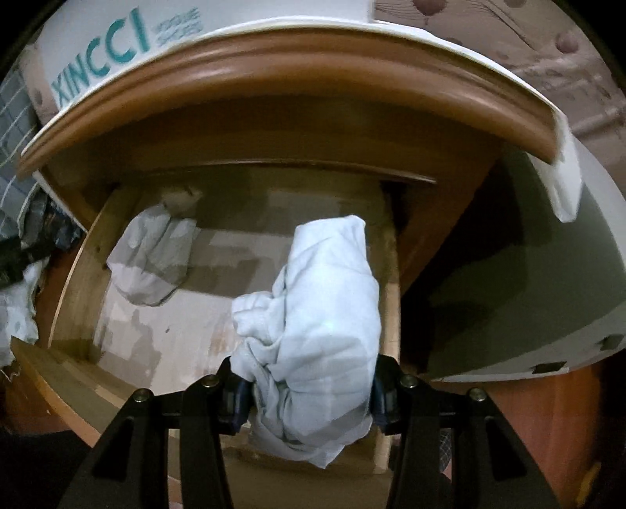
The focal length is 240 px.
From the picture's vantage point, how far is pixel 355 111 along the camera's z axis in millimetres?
101

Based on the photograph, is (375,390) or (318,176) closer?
(375,390)

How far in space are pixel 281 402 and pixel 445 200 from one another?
0.15 m

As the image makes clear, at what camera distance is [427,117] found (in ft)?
0.31

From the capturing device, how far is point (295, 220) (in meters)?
0.25

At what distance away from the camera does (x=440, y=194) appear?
5.31 inches

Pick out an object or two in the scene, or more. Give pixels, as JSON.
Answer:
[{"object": "wooden drawer", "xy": [66, 289]}]

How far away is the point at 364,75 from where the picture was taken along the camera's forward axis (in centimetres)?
8.0

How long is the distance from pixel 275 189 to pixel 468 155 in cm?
21.8

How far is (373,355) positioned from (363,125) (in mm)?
111

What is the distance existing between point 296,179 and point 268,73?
192mm

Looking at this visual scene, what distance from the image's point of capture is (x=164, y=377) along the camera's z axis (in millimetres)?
175

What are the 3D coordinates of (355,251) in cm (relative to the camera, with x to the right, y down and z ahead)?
(1.8, -0.7, 9.3)

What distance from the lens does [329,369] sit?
0.08m

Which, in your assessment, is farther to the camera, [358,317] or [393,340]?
[393,340]

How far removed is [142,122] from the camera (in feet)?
0.35

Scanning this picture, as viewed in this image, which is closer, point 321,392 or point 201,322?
point 321,392

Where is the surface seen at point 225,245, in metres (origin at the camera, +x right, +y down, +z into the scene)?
(-0.088, -0.025, 0.240)
